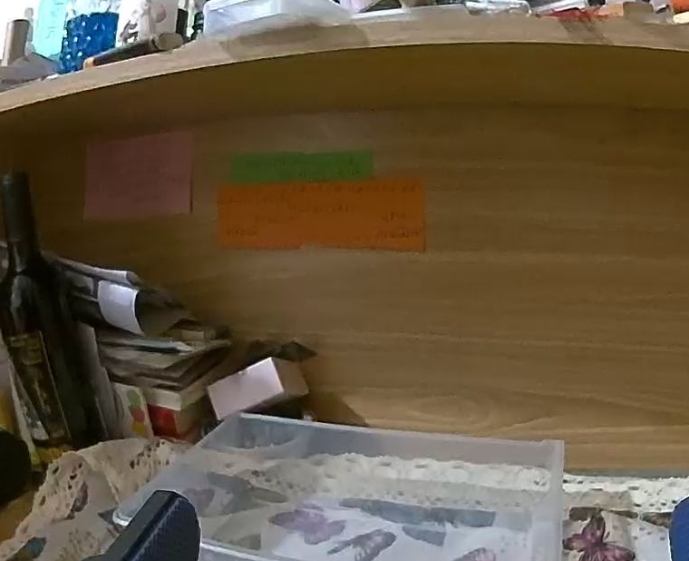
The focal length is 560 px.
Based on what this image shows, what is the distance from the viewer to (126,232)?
0.591 meters

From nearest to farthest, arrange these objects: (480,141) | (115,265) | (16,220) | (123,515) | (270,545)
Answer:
(123,515) → (270,545) → (16,220) → (480,141) → (115,265)

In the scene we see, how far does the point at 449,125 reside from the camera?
48.3 cm

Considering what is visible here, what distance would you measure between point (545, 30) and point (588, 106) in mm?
223

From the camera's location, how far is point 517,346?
495 millimetres

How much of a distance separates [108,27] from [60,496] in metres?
0.376

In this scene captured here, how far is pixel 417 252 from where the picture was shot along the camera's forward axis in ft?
1.668

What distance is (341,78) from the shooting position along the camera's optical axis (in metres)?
0.362

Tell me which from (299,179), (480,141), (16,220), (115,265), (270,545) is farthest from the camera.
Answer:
(115,265)

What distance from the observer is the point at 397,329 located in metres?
0.524

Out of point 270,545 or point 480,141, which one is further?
point 480,141

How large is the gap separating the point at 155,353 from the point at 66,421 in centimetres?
10.1

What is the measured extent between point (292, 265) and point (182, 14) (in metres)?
0.263

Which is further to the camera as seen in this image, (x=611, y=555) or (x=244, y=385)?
(x=244, y=385)

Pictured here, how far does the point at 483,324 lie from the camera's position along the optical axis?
0.501 m

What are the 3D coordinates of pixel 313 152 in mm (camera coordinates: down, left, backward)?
(-120, 31, -521)

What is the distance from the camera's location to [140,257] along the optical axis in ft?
1.937

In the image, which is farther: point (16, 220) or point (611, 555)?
point (16, 220)

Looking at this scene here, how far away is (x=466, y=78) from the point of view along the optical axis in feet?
1.166

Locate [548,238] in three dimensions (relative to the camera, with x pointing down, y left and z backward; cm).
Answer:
(-4.0, -18.0, -47.3)

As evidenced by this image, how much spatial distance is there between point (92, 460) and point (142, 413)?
78 millimetres

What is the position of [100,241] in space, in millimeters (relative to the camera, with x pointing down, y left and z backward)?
(-49, 283, -602)

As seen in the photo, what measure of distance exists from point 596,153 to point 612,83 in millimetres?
125
